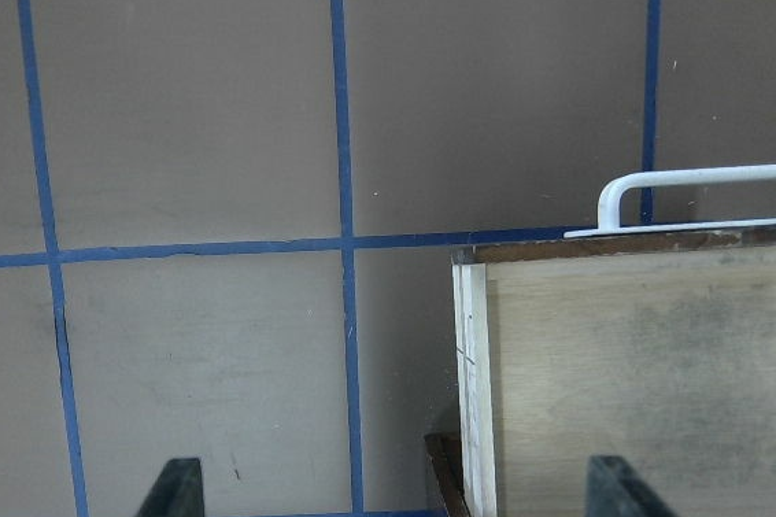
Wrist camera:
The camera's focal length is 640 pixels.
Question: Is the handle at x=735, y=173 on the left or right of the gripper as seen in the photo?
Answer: Right, judging by the image.

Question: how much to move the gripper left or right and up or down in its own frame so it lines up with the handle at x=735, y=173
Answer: The gripper should go 20.1 centimeters right and 7.1 centimeters up.

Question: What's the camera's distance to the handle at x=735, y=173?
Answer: The depth is 35.8 centimeters.

